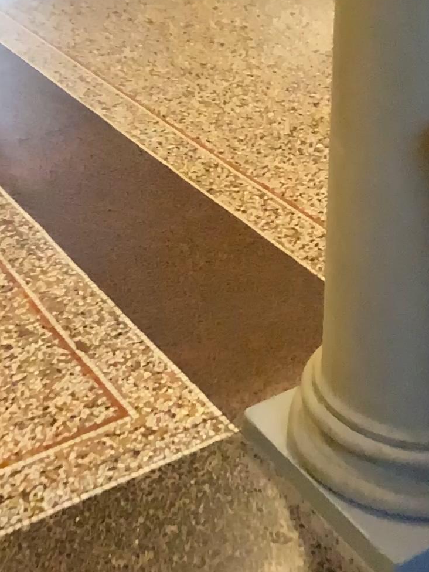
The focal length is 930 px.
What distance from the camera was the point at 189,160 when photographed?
3276 millimetres

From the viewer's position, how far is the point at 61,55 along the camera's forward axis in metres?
4.32

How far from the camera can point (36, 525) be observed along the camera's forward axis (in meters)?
1.85

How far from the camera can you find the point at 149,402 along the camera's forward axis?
2.15 m

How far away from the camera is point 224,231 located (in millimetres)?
2844

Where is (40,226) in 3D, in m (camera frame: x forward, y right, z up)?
(2.92, -0.54, 0.18)

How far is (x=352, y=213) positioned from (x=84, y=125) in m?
2.24

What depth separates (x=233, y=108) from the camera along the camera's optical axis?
3666 mm

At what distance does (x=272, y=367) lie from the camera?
2244 mm

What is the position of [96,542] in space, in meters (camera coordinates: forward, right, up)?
(1.80, -0.23, -0.50)

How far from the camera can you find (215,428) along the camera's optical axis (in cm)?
206

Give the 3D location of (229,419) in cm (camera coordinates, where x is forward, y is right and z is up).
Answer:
(209, 3, -30)

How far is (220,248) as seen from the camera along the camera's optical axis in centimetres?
276
